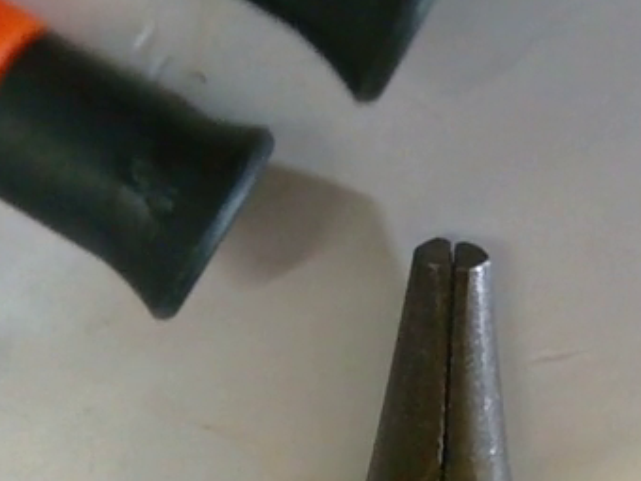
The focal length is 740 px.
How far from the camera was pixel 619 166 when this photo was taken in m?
0.056

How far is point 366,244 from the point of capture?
0.063 metres

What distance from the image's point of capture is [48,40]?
2.09 inches

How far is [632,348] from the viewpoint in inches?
2.57

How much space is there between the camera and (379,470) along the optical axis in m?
0.075

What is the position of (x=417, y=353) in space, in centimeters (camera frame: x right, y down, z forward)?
(0.9, 1.0, 6.7)

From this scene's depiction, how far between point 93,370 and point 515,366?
0.042 metres

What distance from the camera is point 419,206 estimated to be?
0.061 m

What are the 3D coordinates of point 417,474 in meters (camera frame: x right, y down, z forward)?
(0.010, 0.024, 0.073)

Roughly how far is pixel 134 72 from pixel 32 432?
0.046 metres

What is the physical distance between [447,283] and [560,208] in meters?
0.011

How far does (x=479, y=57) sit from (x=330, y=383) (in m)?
0.035

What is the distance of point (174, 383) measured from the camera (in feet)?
0.251

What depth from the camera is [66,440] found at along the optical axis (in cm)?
8.4

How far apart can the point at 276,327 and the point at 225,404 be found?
13 millimetres

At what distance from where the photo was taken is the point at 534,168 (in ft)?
0.187

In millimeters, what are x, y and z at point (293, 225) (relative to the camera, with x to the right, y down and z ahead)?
(-2, -1, 63)
